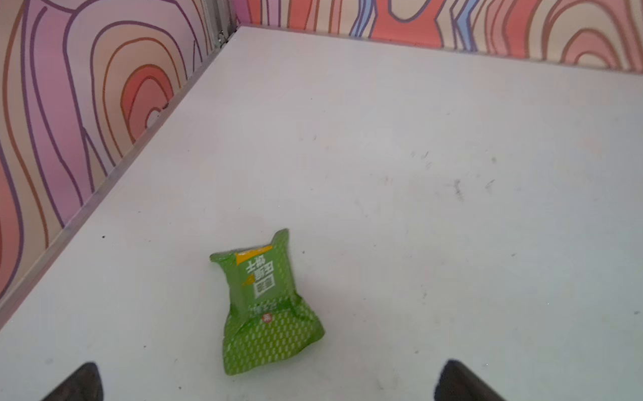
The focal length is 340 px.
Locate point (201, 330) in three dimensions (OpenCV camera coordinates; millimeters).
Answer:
(-87, 87, 233)

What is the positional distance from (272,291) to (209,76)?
0.291 metres

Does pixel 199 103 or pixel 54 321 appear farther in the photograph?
pixel 199 103

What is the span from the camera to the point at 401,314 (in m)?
0.250

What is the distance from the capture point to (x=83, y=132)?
32.6 centimetres

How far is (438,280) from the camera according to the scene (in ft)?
0.874

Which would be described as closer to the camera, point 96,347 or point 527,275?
point 96,347

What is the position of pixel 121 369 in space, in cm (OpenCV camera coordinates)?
(-13.8, 10.9, 21.4)

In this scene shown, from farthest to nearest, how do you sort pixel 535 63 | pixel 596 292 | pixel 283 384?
pixel 535 63, pixel 596 292, pixel 283 384

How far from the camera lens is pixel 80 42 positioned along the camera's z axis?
0.299m

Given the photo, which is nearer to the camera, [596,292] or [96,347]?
[96,347]

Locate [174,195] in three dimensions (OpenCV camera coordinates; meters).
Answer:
(-0.140, -0.005, 0.300)

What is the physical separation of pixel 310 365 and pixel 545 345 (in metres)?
0.151

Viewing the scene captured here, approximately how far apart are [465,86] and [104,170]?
0.424 m

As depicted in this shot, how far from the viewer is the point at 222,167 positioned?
1.057 feet

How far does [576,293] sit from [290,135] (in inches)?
10.03

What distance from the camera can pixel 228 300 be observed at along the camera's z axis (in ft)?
0.808

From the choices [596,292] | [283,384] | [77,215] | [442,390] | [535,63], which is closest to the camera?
[442,390]

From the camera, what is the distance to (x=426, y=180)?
32.1 centimetres

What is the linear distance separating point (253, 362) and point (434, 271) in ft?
0.479

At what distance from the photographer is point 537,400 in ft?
0.743

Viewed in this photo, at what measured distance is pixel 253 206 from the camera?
297 millimetres

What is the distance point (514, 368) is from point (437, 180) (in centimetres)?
14.4
